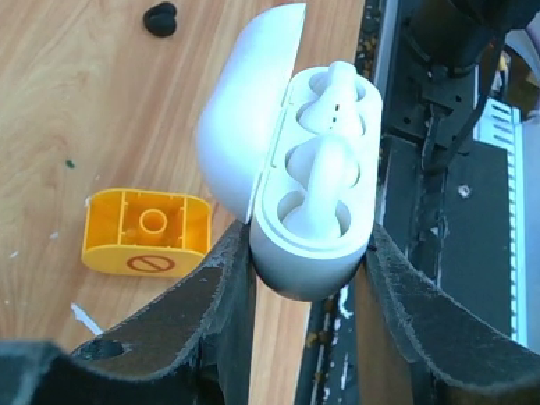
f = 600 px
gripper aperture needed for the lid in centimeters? In reality, the lid is 1.3 cm wide.
